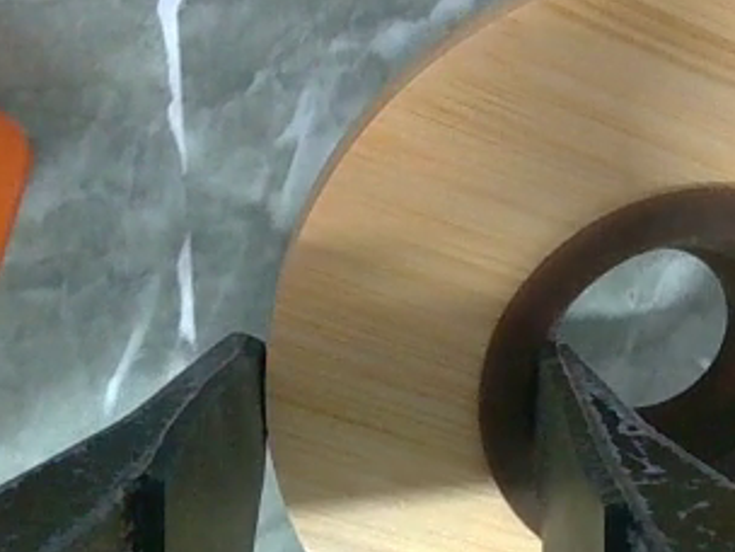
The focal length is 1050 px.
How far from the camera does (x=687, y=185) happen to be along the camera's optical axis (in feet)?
0.441

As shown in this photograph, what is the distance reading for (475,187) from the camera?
0.133m

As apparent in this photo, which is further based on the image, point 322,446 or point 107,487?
point 322,446

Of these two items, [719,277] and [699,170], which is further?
[719,277]

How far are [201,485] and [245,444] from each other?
0.071ft

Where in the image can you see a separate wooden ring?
[685, 153]

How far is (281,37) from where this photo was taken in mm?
151

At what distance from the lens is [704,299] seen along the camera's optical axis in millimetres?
186

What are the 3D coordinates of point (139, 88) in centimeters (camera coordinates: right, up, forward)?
(-3.2, 2.7, 14.9)

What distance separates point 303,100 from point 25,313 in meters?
0.052

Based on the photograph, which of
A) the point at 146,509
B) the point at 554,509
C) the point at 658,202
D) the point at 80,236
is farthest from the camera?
the point at 80,236

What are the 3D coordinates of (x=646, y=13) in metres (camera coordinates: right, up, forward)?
(0.035, 0.033, 0.128)

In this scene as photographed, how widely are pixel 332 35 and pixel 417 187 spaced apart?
0.032 metres

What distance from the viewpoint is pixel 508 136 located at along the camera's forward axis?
132 mm

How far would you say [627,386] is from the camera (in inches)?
7.44

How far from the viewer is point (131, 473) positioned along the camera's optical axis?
0.311 feet

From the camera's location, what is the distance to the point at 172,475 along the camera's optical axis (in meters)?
0.095
